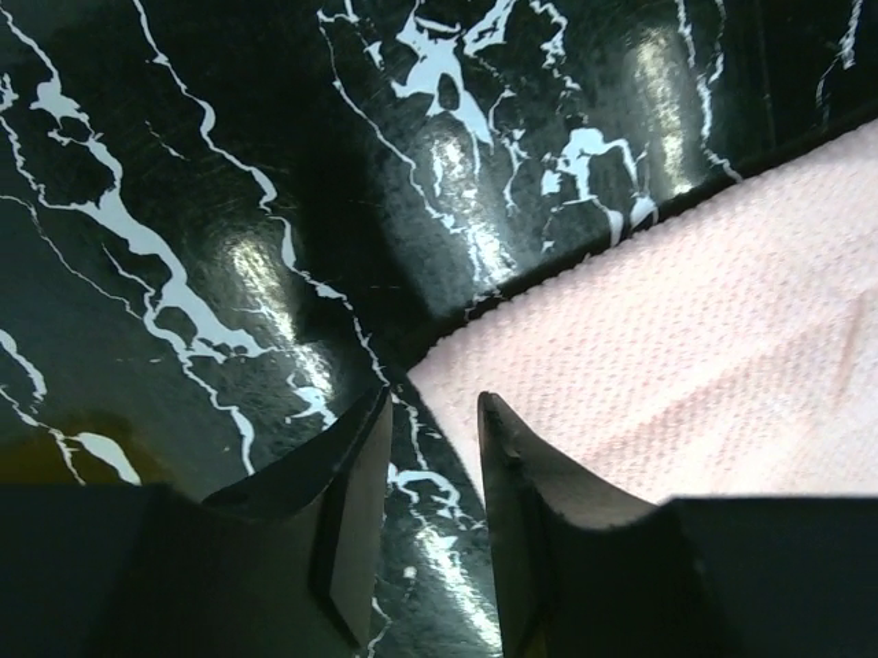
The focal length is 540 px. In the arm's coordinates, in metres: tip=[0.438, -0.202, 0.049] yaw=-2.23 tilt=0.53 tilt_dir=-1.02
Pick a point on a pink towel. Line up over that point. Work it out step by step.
Pink towel: at (700, 359)
Spot straight below the gripper: (414, 352)
Offset right in the image ≈ 0.104 m
Offset up in the image ≈ -0.007 m
Image right, in the arm's axes = (cos(yaw), sin(yaw)) = (cos(-2.23), sin(-2.23)) = (-0.612, -0.790)
Image up, in the arm's axes = (-sin(yaw), cos(yaw)) = (0.790, -0.612)
Move = offset right * image right + offset up * image up = 0.104 * (-0.612, -0.790) + (-0.007) * (0.790, -0.612) = (-0.069, -0.078) m
Target = tip + move = (0.438, -0.202) + (-0.069, -0.078) = (0.369, -0.280) m
Length of the move = sqrt((-0.069)^2 + (-0.078)^2) = 0.104 m
Already lined up (within 0.02 m)? 0.104 >= 0.02, so no
